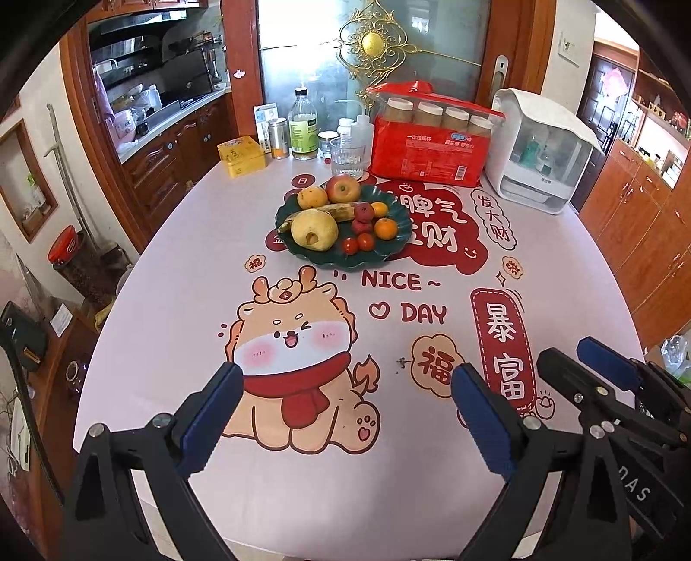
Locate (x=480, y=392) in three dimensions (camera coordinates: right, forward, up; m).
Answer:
(0.051, 0.085, -0.038)

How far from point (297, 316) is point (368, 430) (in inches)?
7.05

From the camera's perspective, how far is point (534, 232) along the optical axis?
1.650 feet

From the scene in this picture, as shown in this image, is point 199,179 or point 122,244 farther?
point 199,179

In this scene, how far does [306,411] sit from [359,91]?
2.463 feet

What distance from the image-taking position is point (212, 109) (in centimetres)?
144.7

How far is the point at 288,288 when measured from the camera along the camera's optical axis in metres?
0.392

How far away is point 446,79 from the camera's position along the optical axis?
0.502m

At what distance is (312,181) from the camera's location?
1.875 feet

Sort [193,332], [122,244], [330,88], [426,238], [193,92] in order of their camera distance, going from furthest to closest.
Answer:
[193,92], [122,244], [330,88], [426,238], [193,332]

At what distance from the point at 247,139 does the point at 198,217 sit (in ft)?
1.058

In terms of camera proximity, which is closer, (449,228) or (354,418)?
(354,418)

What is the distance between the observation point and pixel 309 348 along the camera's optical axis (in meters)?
0.337

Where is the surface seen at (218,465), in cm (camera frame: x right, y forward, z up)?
(-14.9, 24.0, -20.6)

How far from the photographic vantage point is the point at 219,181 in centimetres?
58.4

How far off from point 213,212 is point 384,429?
521 mm

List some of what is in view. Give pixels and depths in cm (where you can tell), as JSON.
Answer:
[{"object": "large yellow pear", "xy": [313, 229], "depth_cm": 38.5}, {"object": "yellow box", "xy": [241, 156], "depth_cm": 57.3}, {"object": "glass tumbler", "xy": [346, 157]}, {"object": "spotted banana", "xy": [334, 212]}, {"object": "red-yellow apple", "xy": [343, 188], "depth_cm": 46.6}, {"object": "white appliance", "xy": [541, 151], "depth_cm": 44.8}]

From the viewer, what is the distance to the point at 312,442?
26.7 centimetres
